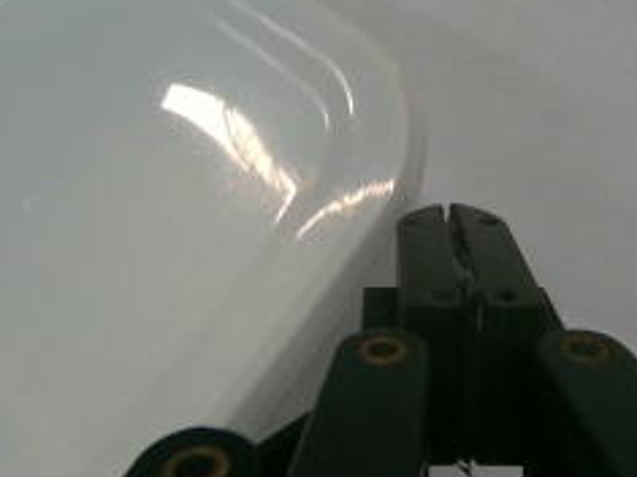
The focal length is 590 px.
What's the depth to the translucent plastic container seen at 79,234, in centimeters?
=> 19.5
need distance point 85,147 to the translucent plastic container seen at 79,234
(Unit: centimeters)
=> 3.0
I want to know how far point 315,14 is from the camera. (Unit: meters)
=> 0.192
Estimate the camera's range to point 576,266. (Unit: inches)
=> 5.7
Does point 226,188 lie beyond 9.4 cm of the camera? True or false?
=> True.
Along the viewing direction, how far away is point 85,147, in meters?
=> 0.203
